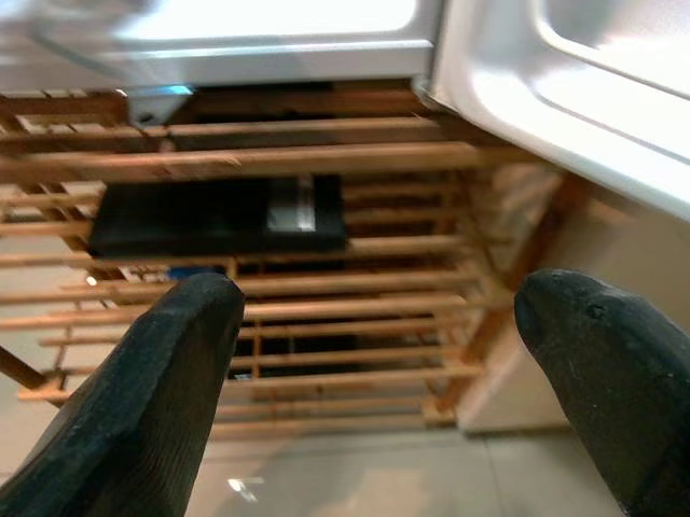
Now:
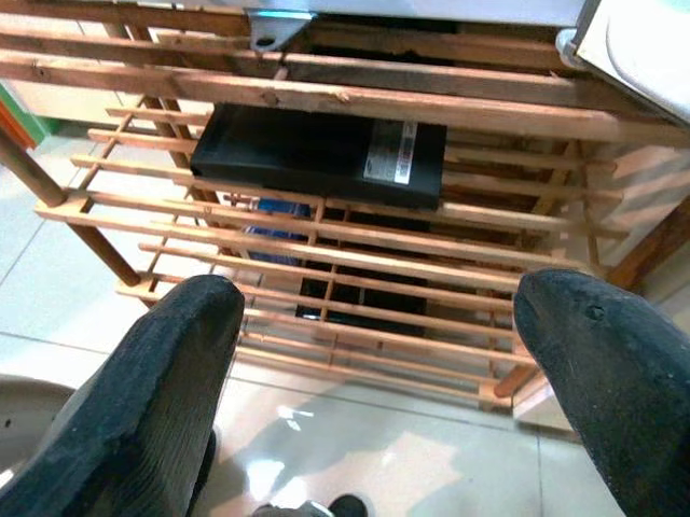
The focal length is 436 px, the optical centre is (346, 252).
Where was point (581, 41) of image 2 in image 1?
[429, 85]
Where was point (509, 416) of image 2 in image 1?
[455, 428]
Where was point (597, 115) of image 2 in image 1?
[460, 145]
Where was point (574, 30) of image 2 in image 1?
[422, 76]
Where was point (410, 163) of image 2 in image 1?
[311, 209]
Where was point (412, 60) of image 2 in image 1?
[293, 119]
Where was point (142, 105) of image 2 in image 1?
[22, 193]
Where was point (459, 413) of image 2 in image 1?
[409, 437]
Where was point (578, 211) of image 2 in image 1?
[469, 227]
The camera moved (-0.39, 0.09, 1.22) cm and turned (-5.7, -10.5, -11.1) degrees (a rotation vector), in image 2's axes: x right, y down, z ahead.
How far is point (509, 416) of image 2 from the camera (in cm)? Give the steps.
Match in image 1: (455, 428)
Lens distortion: small
With the camera's turn undone = (455, 428) rotated by (5.7, 10.5, 11.1) degrees = (505, 413)
Parallax in x = 505 - 509 = -4 px, too small to triangulate
Depth ≈ 77.0 cm
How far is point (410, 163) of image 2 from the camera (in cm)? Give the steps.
Match in image 1: (311, 209)
Lens distortion: small
With the camera's turn undone = (311, 209) rotated by (5.7, 10.5, 11.1) degrees = (404, 166)
Parallax in x = 404 - 410 = -6 px, too small to triangulate
Depth ≈ 40.2 cm
